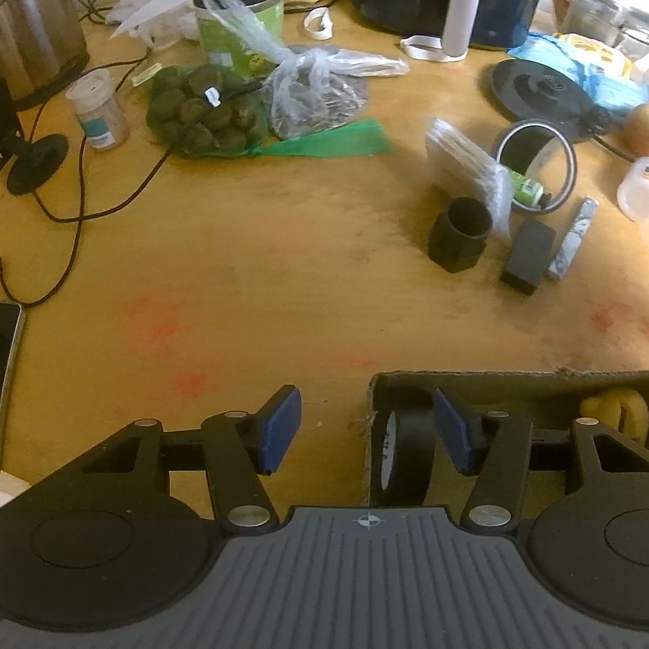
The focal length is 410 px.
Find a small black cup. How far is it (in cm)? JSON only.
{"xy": [458, 237], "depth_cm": 28.2}
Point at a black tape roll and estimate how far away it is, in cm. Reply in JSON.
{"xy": [403, 434], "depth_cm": 19.0}
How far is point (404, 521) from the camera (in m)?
0.060
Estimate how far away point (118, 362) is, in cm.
26.4
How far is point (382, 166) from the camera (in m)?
0.360
